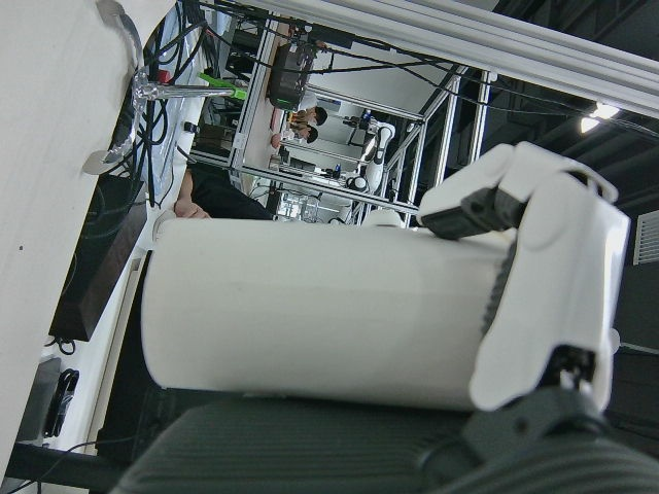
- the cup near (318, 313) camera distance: 10.9 centimeters.
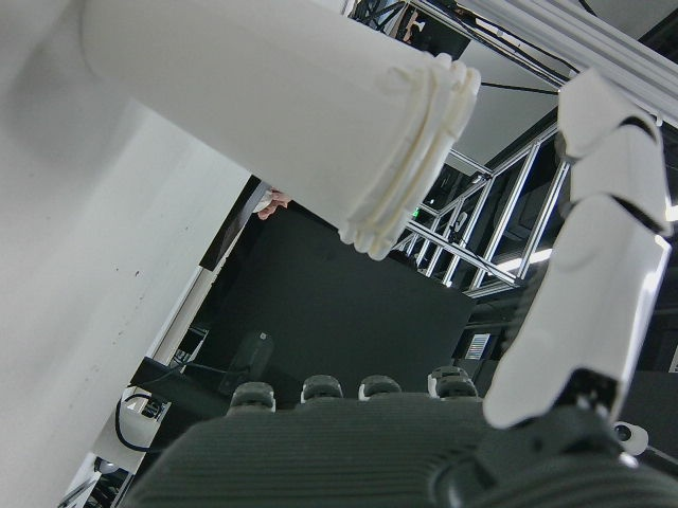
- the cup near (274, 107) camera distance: 14.7 centimeters.
